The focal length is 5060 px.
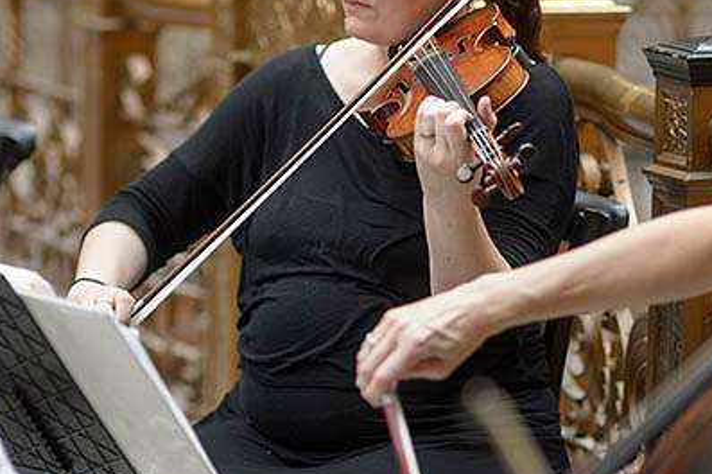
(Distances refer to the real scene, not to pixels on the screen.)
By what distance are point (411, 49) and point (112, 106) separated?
5.15 metres

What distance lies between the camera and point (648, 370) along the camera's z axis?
20.5 ft

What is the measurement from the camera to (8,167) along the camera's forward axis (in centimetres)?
692

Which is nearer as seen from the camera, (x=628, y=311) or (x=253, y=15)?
(x=628, y=311)

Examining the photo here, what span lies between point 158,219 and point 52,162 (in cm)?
561

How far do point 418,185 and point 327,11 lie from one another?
2727mm

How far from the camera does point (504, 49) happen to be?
18.3 ft

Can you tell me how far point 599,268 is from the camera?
4.44 m

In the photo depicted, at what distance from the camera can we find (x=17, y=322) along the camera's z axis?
4584 mm

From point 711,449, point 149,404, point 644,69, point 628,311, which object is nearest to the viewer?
point 711,449

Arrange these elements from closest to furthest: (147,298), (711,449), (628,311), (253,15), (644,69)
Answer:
(711,449), (147,298), (628,311), (253,15), (644,69)

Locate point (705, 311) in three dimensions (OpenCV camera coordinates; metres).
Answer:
(0.42, 0.09, 6.11)

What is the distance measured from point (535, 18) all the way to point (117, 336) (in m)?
1.54

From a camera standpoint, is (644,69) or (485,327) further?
(644,69)

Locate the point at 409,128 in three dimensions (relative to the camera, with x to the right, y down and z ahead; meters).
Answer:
(0.06, -0.12, 5.56)

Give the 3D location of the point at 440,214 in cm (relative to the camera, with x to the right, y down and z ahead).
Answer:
(9, -2, 524)

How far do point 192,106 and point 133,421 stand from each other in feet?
18.6

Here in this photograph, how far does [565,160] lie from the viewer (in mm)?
5654

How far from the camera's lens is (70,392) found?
4.68 meters

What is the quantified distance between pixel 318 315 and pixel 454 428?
23 centimetres

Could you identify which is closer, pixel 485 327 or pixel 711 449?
pixel 711 449

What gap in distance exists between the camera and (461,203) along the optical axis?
5216 mm

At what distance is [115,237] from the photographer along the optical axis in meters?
5.78
